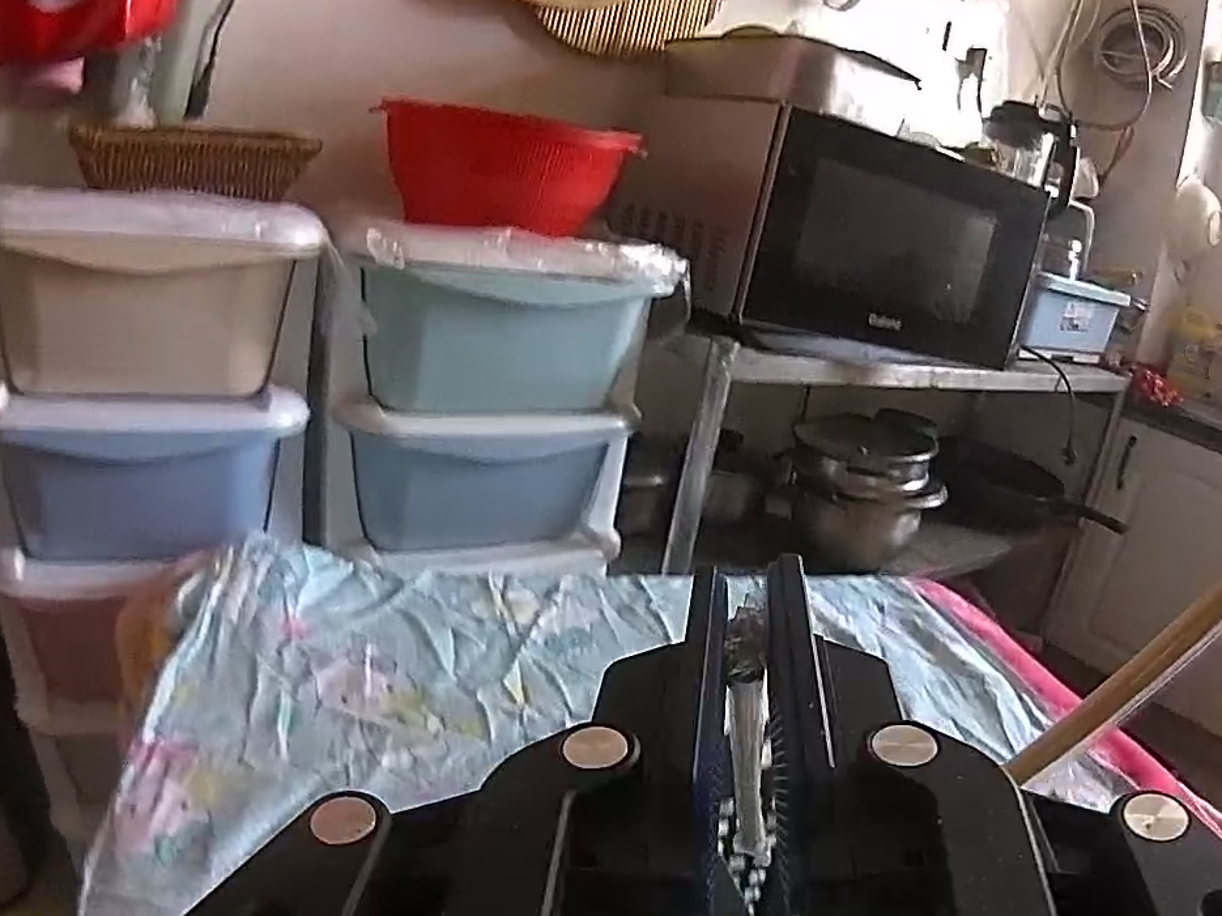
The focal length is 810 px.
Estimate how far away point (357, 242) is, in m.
0.637
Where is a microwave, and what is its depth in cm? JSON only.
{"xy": [803, 221], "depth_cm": 90.3}
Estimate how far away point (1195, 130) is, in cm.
176.3
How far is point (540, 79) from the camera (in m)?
1.021
